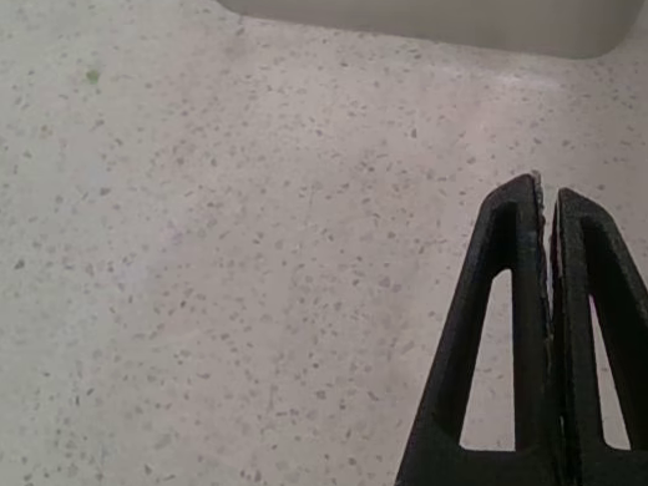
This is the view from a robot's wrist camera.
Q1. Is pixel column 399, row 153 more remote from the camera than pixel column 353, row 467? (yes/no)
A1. Yes

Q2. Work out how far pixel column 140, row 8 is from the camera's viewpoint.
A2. Approximately 400 mm

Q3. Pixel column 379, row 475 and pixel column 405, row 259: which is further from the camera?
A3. Pixel column 405, row 259

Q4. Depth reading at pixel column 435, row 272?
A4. Approximately 299 mm

